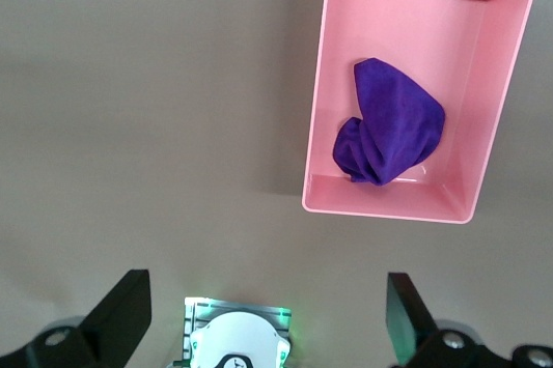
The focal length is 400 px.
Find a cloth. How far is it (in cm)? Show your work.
Location: (378, 145)
Opposite edges: (376, 185), (404, 74)
Apparent span = √((404 − 376)² + (185 − 74)²) = 114 px
Real span ≈ 16.3 cm
Depth = focal length × real span ÷ apparent span = 400 × 16.3 ÷ 114 = 57.2 cm
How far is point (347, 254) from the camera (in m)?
0.698
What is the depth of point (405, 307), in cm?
12.2
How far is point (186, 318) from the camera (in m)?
0.750
